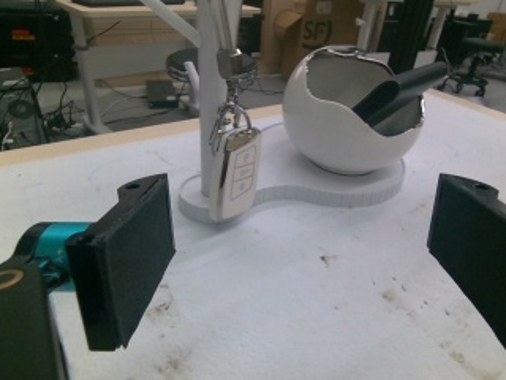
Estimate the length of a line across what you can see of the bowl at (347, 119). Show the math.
Physical size: about 12.4 cm
Edge pixels: (298, 66), (399, 159)
Size in pixels = sqrt((399 - 298)^2 + (159 - 66)^2) = 137 px
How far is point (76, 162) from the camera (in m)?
0.338
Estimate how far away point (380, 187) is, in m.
0.325
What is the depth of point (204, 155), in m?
0.269
